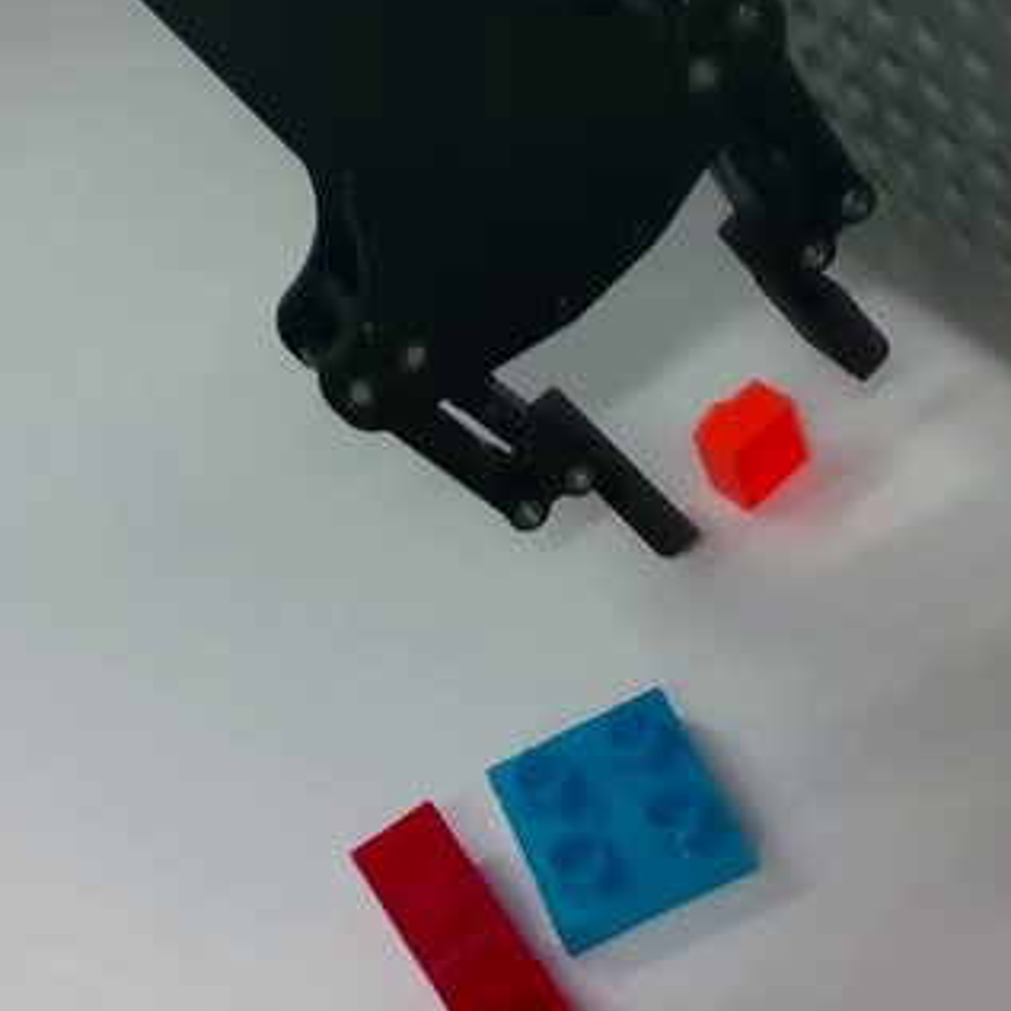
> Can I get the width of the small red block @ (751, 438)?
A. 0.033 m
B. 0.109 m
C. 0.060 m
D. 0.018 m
D
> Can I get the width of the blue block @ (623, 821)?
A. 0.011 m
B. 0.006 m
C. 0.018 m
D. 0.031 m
D
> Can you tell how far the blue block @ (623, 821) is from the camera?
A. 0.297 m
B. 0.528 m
A
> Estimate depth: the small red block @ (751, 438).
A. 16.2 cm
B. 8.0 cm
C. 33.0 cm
C
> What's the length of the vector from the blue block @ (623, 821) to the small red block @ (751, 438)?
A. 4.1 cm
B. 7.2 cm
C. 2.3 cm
B
